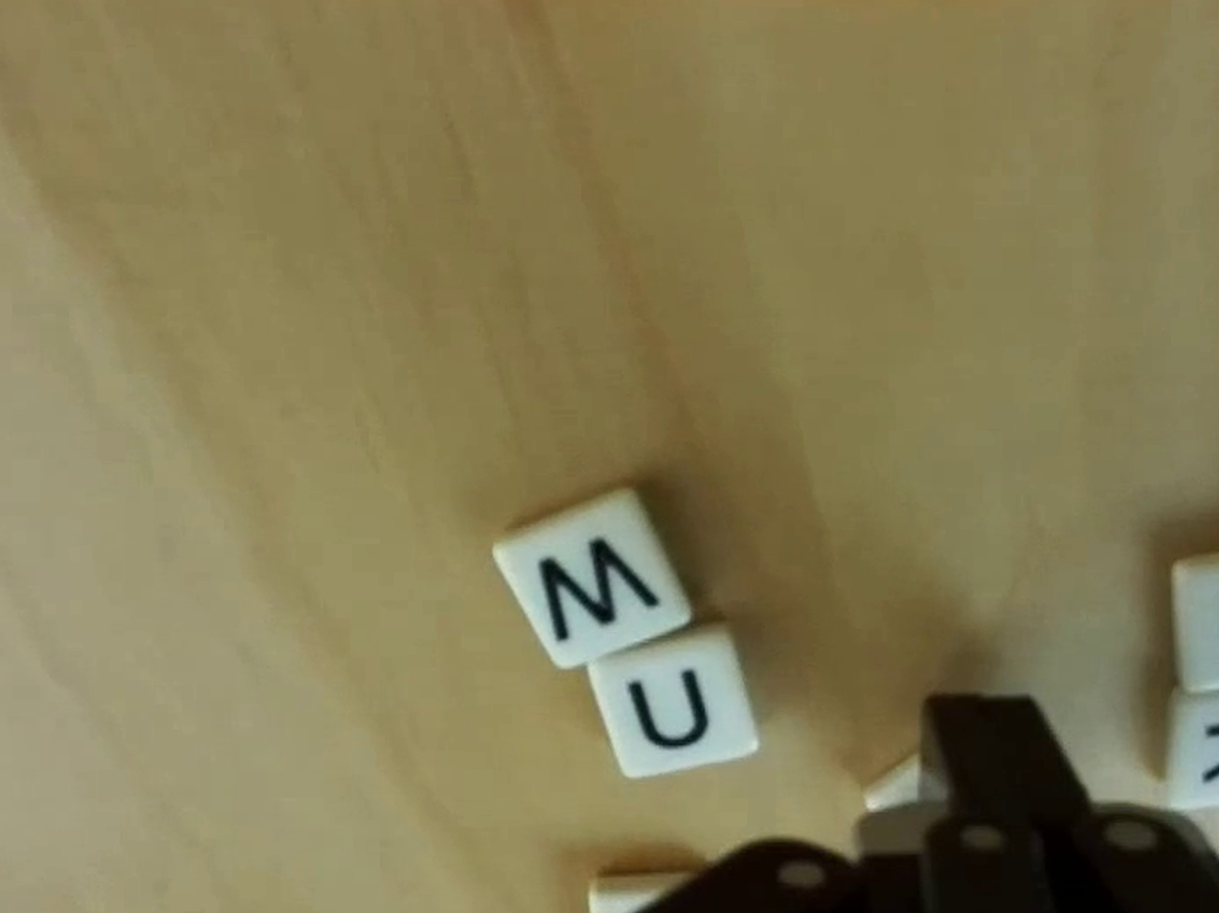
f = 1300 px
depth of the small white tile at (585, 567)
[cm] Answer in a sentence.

Relative to the camera, the small white tile at (585, 567) sits at a depth of 15.5 centimeters.

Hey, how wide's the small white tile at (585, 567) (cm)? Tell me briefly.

The small white tile at (585, 567) measures 1.8 centimeters across.

